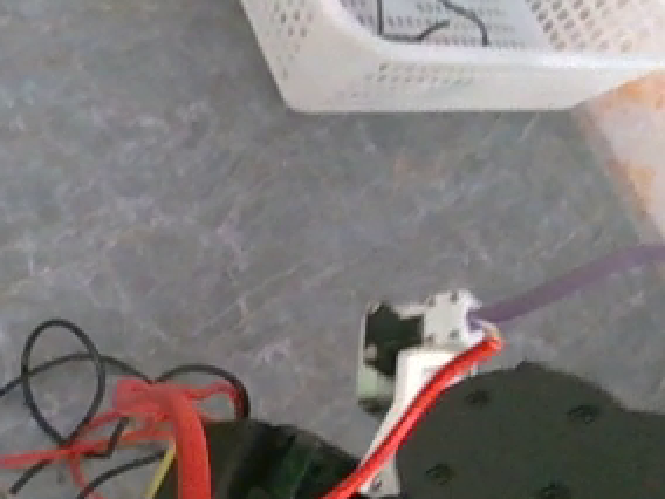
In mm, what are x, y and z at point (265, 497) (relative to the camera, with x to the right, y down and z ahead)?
(-22, 82, 301)

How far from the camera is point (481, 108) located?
2.237ft

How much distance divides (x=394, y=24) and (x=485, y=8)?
0.11 meters

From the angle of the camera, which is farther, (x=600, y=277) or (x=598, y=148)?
(x=598, y=148)

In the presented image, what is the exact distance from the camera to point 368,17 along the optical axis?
0.67 metres

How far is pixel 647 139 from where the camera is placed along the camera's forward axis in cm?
78.8

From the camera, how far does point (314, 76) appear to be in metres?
0.55

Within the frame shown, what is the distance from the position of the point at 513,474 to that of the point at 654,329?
1.610 ft

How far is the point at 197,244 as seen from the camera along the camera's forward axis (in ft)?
1.64

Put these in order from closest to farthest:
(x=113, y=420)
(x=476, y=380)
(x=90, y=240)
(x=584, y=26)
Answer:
(x=476, y=380) < (x=113, y=420) < (x=90, y=240) < (x=584, y=26)

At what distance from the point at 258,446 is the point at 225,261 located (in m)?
0.19

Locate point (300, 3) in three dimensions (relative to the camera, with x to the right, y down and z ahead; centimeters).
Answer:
(-1.9, -13.8, 52.3)

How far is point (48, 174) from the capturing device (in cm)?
46.7

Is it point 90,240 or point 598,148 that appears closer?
point 90,240

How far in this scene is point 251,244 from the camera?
0.52m

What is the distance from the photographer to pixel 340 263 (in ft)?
1.80
